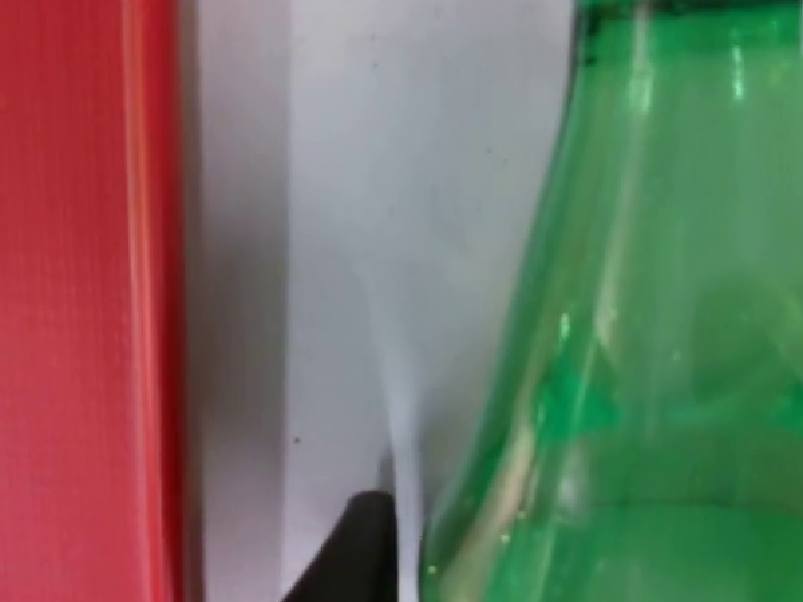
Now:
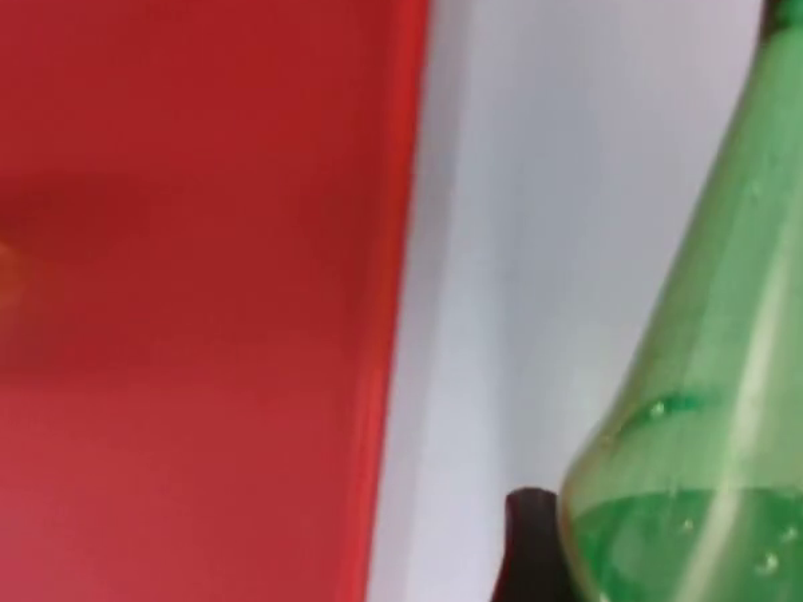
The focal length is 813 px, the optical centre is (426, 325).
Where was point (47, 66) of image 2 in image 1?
out of view
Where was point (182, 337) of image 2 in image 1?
out of view
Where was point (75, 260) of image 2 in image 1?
out of view
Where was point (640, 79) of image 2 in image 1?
out of view
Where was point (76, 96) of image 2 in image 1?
out of view
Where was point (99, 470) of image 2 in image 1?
out of view
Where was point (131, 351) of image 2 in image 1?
out of view
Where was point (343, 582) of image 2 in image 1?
out of view
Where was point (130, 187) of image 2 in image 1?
out of view
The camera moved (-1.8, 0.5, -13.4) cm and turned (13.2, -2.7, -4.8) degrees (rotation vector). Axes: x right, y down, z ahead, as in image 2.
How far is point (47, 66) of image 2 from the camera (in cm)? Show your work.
Match in image 1: out of view, so can't triangulate
Estimated depth ≈ 24.2 cm
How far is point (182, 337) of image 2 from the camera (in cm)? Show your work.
Match in image 1: out of view, so can't triangulate
Estimated depth ≈ 25.0 cm
